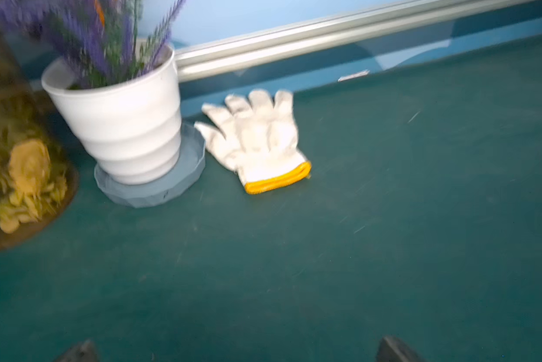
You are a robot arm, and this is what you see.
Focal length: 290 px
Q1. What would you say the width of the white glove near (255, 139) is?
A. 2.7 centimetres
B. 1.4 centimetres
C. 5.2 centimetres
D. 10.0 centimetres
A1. D

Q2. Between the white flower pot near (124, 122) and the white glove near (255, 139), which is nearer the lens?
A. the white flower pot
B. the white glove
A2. A

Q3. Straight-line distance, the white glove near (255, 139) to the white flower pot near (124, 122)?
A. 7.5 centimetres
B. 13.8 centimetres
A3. B

